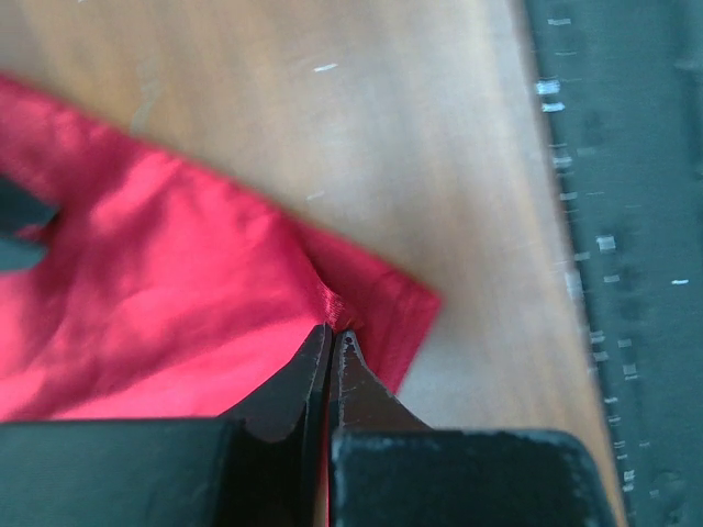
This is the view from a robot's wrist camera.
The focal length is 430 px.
Depth estimate for pixel 18,247, please. In metres, please.
=> 0.177 m.
Order pixel 435,208 and pixel 118,245 by distance to the camera: which is closest?
=> Pixel 435,208.
Need depth of pixel 539,181 from the camera. In metres, please.
=> 0.154 m.
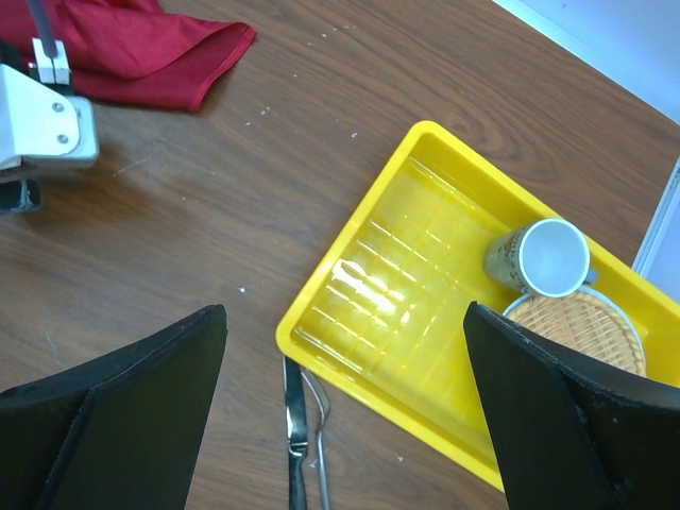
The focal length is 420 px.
Depth estimate for pixel 462,205, please. In metres, please.
=> 0.452 m.
Order pixel 40,179 and pixel 607,177 by distance to the camera: which is closest?
=> Pixel 40,179.
Need depth of pixel 96,185 from the camera. In metres, please.
=> 0.392 m.
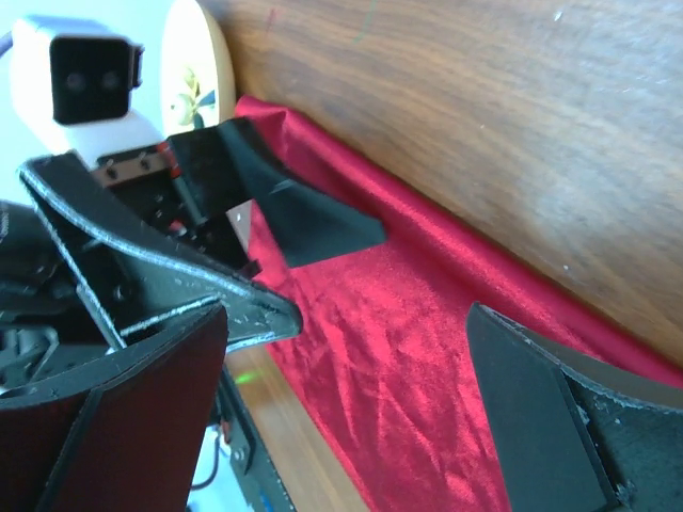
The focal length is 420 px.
Depth estimate for pixel 396,196, please. In metres, please.
=> 0.235 m.
Order pixel 456,62 and pixel 100,443 by distance to the camera: which is closest?
=> Pixel 100,443.
Need depth of pixel 83,264 from the camera. In metres, please.
=> 0.170 m.
